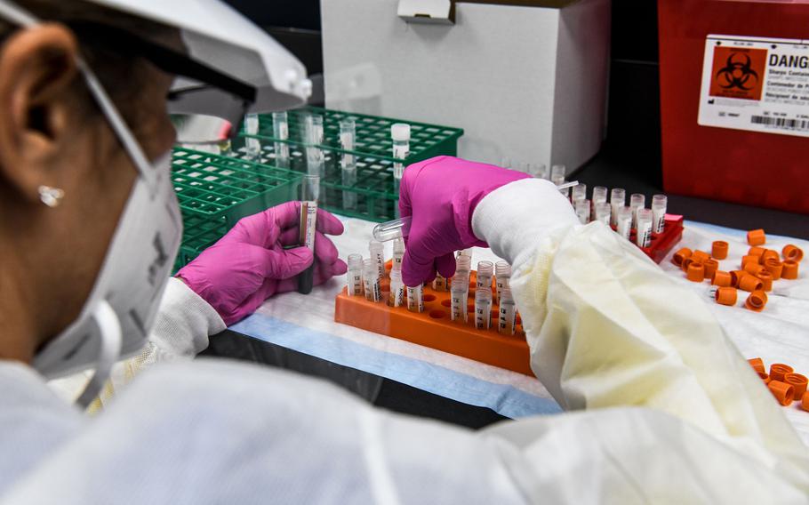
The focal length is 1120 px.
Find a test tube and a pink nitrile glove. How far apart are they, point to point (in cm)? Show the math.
Test tube: at (308, 227), depth ≈ 91.5 cm
Pink nitrile glove: at (262, 260), depth ≈ 89.9 cm
Gap in the image plane ≈ 4.5 cm
Depth gap = 91.5 - 89.9 = 1.6 cm
Total distance = √(gap in the image plane² + depth gap²) = √(4.5² + 1.6²) = 4.8 cm
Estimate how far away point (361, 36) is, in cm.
118.9
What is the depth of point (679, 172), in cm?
113.4
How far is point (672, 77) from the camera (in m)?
1.088
